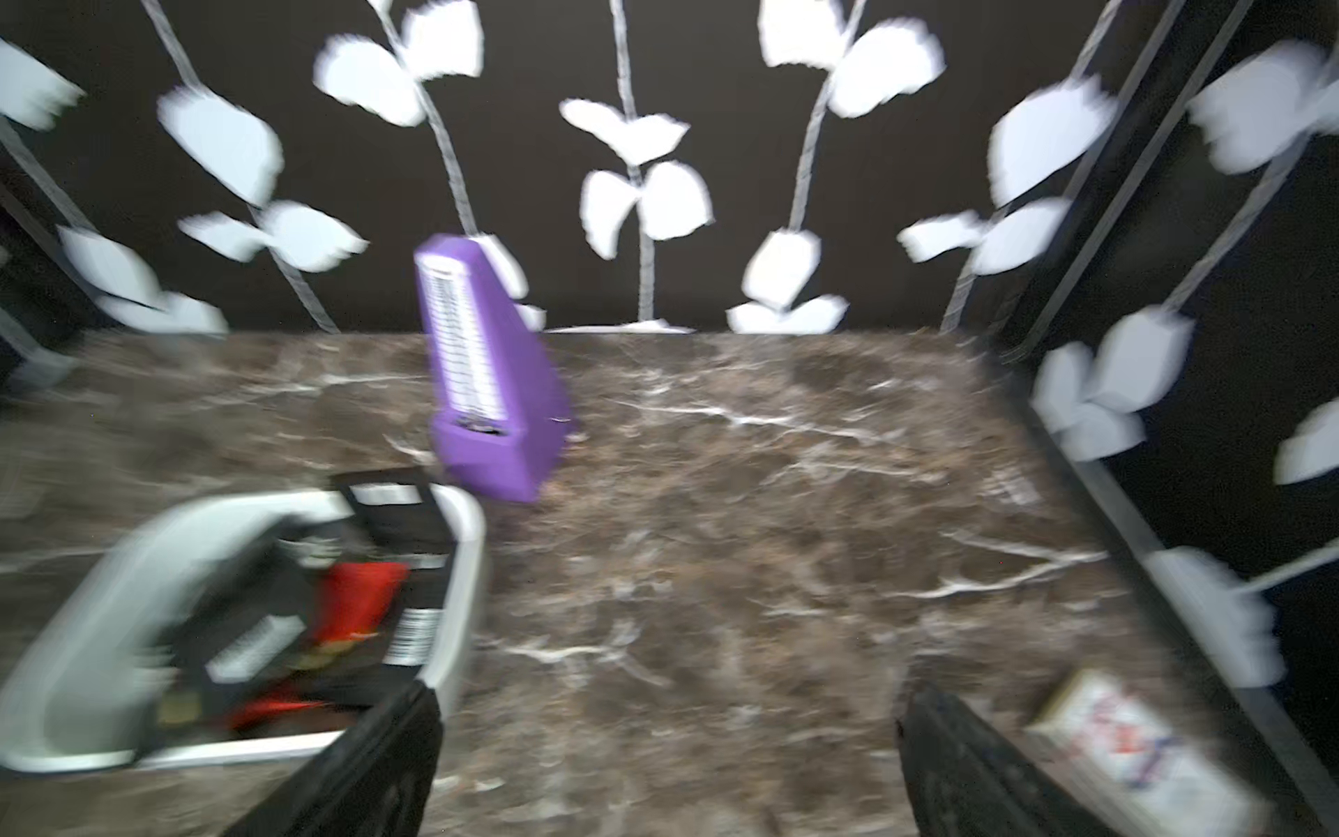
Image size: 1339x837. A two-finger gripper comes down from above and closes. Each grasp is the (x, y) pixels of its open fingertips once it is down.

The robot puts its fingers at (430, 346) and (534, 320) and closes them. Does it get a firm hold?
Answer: No

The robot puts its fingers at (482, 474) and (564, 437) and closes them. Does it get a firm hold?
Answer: No

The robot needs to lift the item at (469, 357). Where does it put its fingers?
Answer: [[411, 297], [508, 270]]

